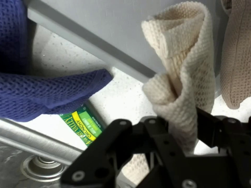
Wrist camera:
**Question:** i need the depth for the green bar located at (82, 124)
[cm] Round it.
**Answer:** 29cm

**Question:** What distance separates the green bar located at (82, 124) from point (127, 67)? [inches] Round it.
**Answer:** 4in

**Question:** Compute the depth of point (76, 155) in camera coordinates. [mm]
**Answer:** 351mm

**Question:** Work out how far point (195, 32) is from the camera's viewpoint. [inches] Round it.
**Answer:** 6in

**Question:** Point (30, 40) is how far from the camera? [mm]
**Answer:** 239mm

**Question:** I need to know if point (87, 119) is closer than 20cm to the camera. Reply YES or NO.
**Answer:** NO

